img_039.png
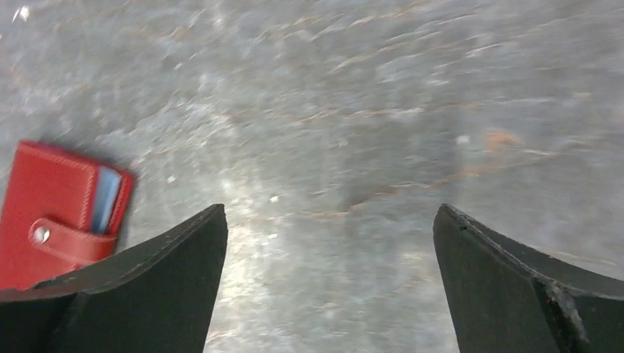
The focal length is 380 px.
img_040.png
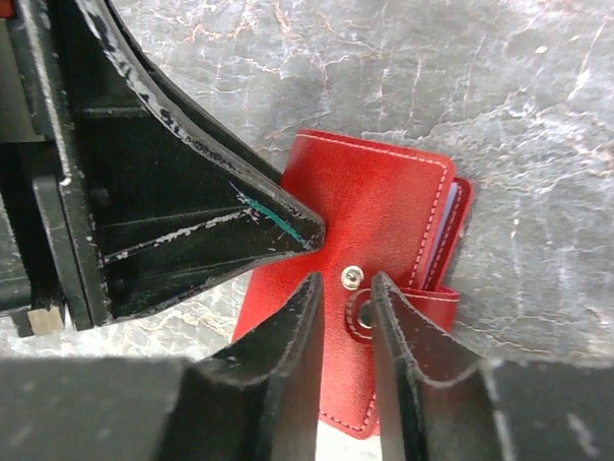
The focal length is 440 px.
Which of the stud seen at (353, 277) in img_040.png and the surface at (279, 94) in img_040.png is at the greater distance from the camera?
I think the surface at (279, 94) in img_040.png.
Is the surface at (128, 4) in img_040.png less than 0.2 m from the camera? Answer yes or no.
No
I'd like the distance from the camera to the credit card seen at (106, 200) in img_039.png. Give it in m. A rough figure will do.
Around 0.26 m.
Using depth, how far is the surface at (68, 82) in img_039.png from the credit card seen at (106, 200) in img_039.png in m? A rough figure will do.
About 0.09 m apart.
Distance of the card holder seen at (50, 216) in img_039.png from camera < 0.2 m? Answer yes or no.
No
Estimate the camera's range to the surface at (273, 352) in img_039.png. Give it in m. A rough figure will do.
That's 0.25 m.
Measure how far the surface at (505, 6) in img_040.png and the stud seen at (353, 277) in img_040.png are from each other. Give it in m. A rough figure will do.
I get 0.12 m.
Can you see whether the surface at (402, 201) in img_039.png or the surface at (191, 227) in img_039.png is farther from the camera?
Looks like the surface at (402, 201) in img_039.png.
